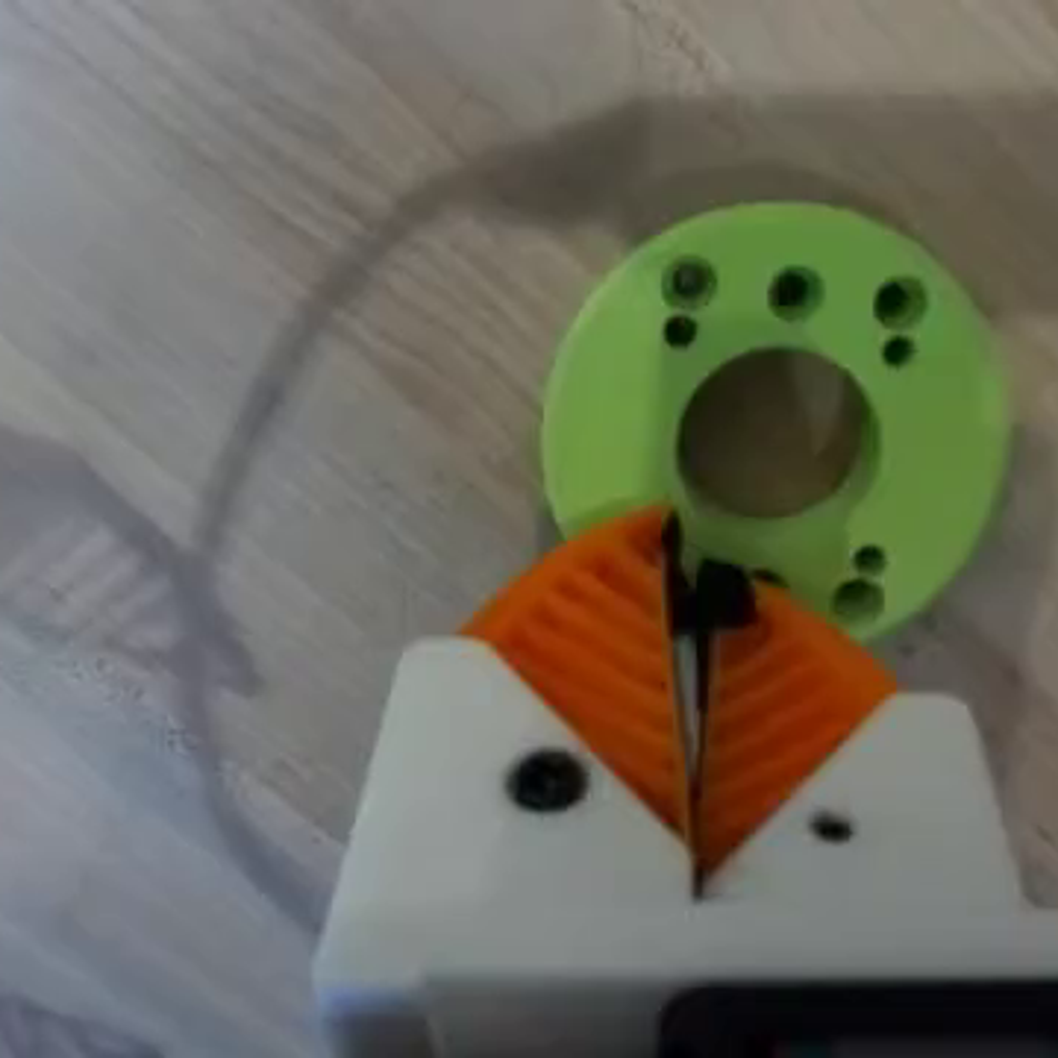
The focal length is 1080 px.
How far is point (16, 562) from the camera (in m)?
0.231
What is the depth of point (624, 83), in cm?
20.3
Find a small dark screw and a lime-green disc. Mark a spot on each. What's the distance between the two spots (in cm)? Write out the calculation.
Small dark screw: pixel (548, 783), depth ≈ 14.2 cm
Lime-green disc: pixel (868, 553), depth ≈ 22.1 cm
Offset across the image ≈ 6.3 cm
Depth offset = 22.1 − 14.2 = 7.9 cm
Straight-line distance = √(offset across the image² + depth offset²) = √(6.3² + 7.9²) = 10.1 cm
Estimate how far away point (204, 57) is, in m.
0.203
